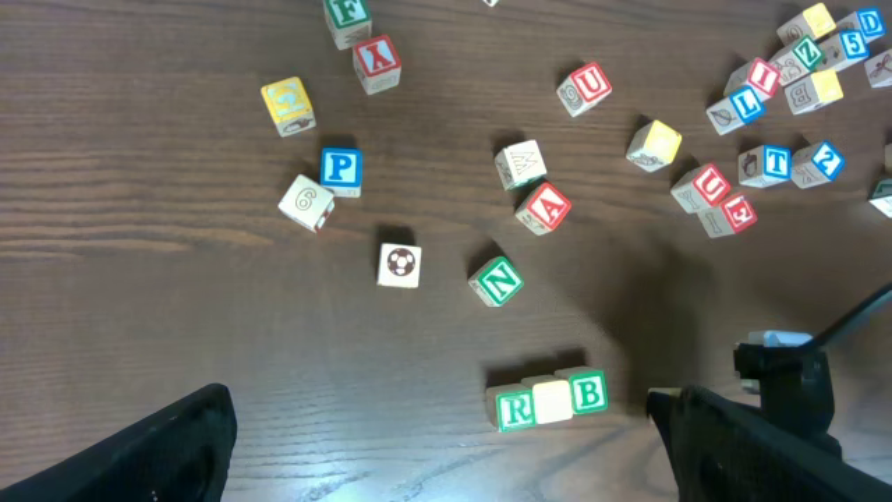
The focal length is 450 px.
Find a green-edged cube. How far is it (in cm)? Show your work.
Position in the image: (587, 378)
Edge pixels: (578, 367), (586, 413)
Size in pixels = √((586 - 578)² + (413 - 367)²) = 47 px
Physical size ≈ 3.6 cm
Distance = focal length × physical size / size in pixels = 450 × 3.6 / 47 = 34.5 cm
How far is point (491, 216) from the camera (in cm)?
39.0
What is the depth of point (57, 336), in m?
0.32
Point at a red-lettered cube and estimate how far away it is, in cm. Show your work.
Position in the image: (547, 207)
Edge pixels: (528, 228), (560, 192)
Size in pixels = √((560 - 528)² + (228 - 192)²) = 48 px
Physical size ≈ 3.9 cm
Distance = focal length × physical size / size in pixels = 450 × 3.9 / 48 = 36.6 cm
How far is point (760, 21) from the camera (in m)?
0.47
